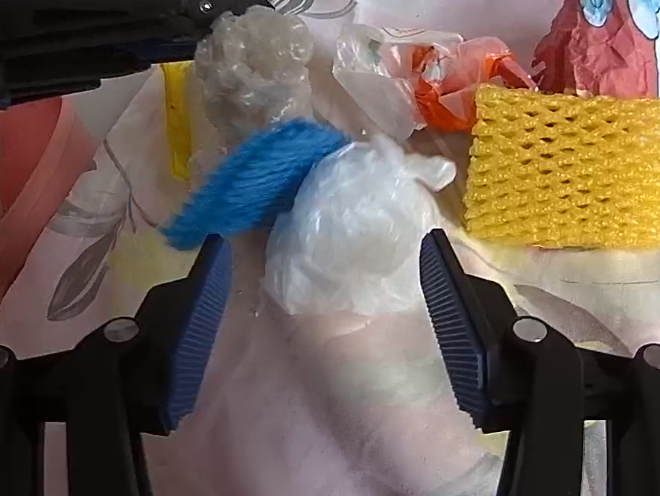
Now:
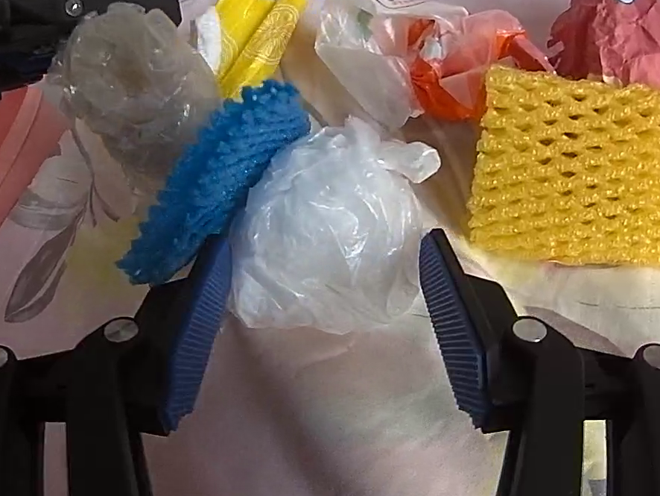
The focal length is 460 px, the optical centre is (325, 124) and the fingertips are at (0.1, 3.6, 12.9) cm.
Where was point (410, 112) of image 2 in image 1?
[415, 125]
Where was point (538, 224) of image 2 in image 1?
[521, 213]
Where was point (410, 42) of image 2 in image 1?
[413, 65]
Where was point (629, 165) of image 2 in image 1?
[596, 163]
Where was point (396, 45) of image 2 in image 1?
[402, 69]
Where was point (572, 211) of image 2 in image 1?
[549, 202]
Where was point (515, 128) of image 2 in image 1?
[501, 135]
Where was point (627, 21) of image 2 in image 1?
[598, 42]
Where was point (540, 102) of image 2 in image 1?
[520, 113]
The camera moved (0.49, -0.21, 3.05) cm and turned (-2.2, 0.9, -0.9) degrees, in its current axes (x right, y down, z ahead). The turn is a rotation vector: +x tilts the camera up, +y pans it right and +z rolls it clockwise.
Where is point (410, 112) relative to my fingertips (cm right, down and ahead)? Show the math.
Match in image 1: (415, 125)
Lens distortion: small
Without the rotation = (415, 125) rotated by (2.2, -0.9, 0.9) degrees = (408, 109)
Parallax in y = 109 - 112 = -3 px, too small to triangulate
Estimated depth ≈ 16.7 cm
Right of the camera = (x - centre x) × depth / focal length = (410 - 325) × 16.7 / 460 = 3.1 cm
Down from the camera = (y - centre y) × depth / focal length = (112 - 124) × 16.7 / 460 = -0.4 cm
Offset = (right, down, depth) - fingertips = (3.1, -0.4, 16.7) - (0.1, 3.6, 12.9) = (3.0, -4.0, 3.8) cm
Between the fingers? no
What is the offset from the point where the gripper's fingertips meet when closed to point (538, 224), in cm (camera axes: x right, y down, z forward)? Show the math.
Match in image 1: (521, 213)
Lens distortion: noticeable, but triangulation still works here
Without the rotation = (521, 213) rotated by (2.2, -0.9, 0.9) degrees = (510, 197)
Parallax in x = 510 - 538 = -28 px
Pixels from centre = 510 - 325 = 185 px
Depth = (focal length × move right - pixels from centre × move ahead) / parallax = (460 × 0.49 - 185 × 3.05) / (-28) = (225.4 - 564.25) / (-28) = -338.85 / (-28) = 12.1 cm
Right of the camera ≈ 6.2 cm
Down from the camera ≈ 2.9 cm
Offset = (right, down, depth) - fingertips = (6.2, 2.9, 12.1) - (0.1, 3.6, 12.9) = (6.1, -0.7, -0.8) cm
Between the fingers? no
